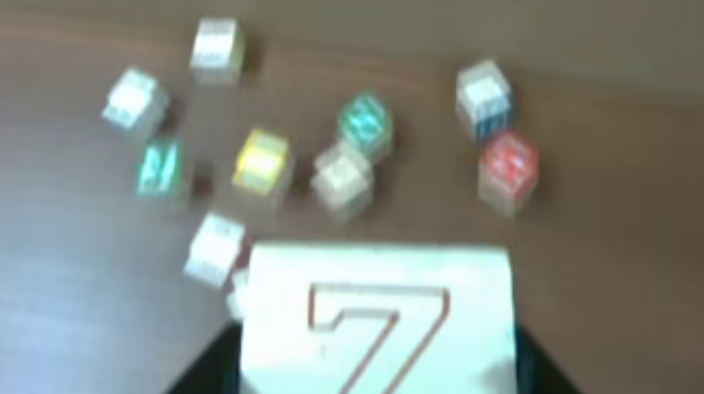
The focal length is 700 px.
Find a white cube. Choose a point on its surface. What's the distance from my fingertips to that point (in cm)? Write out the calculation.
Where the fingertips would meet: at (377, 358), depth ≈ 9.5 cm
White cube: at (220, 41), depth ≈ 55.9 cm
Ahead = object depth − fingertip depth = 55.9 − 9.5 = 46.4 cm
Right of the fingertips ≈ -12.6 cm
Down from the fingertips ≈ -8.3 cm
Total distance = √(ahead² + right² + down²) = √(46.4² + (-12.6)² + (-8.3)²) = 48.8 cm
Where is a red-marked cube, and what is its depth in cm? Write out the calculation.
Pixel: (507, 181)
Edges: (491, 206), (523, 140)
Apparent span = √((523 − 491)² + (206 − 140)²) = 73 px
Actual span ≈ 5.4 cm
Distance = focal length × actual span ÷ apparent span = 700 × 5.4 ÷ 73 = 51.8 cm
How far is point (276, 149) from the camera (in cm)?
50.5
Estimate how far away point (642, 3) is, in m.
0.450
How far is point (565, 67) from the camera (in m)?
0.531
